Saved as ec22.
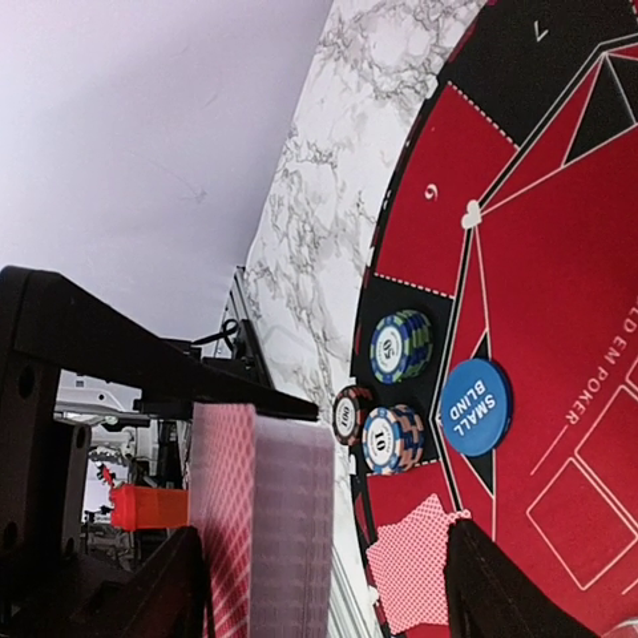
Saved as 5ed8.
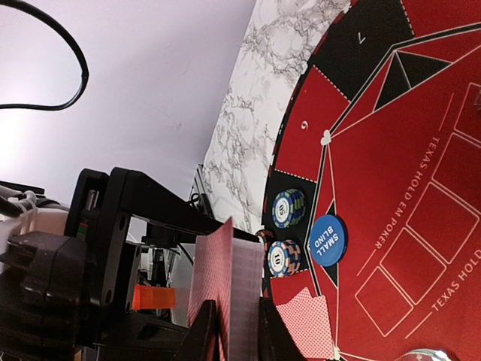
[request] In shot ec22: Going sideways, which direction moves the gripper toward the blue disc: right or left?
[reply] right
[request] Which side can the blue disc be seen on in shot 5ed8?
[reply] right
